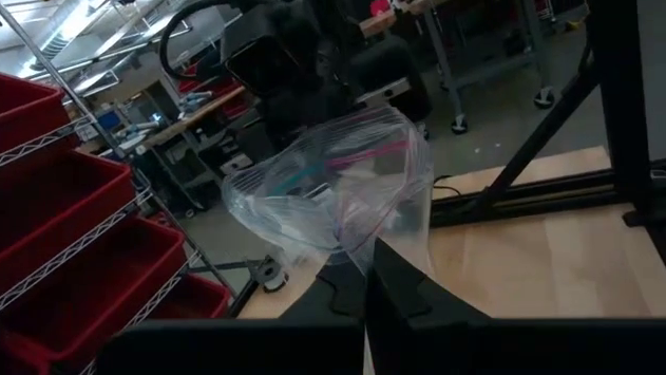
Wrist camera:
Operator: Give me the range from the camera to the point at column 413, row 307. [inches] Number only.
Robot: 2.5
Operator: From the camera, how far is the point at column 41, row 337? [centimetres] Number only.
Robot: 105.3
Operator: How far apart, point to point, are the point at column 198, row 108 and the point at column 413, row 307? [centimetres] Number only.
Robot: 444.9
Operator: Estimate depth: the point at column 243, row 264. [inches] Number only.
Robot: 98.6
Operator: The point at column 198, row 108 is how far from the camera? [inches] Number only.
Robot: 161.1
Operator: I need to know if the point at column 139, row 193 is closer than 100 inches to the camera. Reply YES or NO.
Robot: YES
